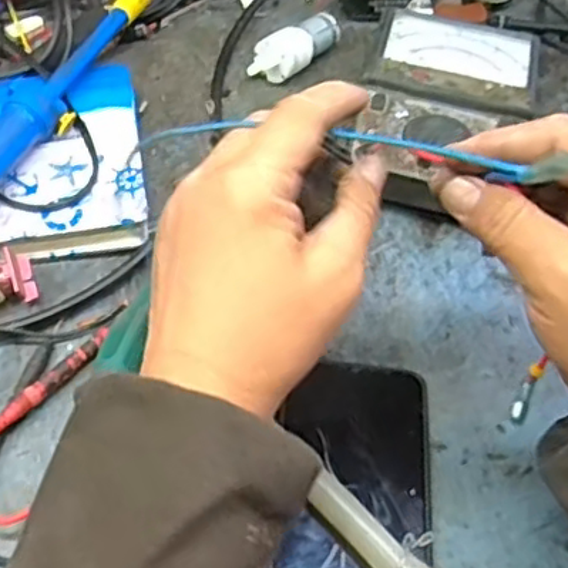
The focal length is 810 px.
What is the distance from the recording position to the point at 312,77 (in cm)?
61.1

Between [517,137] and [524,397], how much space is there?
0.127 m

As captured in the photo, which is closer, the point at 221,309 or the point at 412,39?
the point at 221,309

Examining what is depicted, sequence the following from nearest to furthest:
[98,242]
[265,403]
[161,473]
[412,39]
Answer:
[161,473]
[265,403]
[98,242]
[412,39]

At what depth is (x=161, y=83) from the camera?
23.53 inches

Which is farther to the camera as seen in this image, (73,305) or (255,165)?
(73,305)

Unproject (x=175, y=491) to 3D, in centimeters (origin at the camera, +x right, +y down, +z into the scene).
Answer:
(-3.7, 7.0, 28.0)

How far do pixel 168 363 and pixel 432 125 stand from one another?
29.0cm

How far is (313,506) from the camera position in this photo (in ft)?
1.317

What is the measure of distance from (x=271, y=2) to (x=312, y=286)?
425 millimetres

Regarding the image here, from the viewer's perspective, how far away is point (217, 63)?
608 millimetres

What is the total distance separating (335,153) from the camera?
1.091 ft

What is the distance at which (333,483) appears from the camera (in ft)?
1.315

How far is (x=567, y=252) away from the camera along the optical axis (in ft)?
1.055

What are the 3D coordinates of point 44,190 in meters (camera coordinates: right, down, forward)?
(-0.150, -0.058, 0.490)

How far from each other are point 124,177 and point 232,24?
208mm

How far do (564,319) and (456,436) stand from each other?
146mm

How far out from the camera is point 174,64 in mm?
609

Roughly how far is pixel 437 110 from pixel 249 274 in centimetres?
29.1

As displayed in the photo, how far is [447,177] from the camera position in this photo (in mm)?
357

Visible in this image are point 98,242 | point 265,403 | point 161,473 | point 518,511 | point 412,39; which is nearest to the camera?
point 161,473

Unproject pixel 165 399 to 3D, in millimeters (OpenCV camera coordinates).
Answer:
(-43, 41, 294)

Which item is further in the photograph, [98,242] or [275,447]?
[98,242]
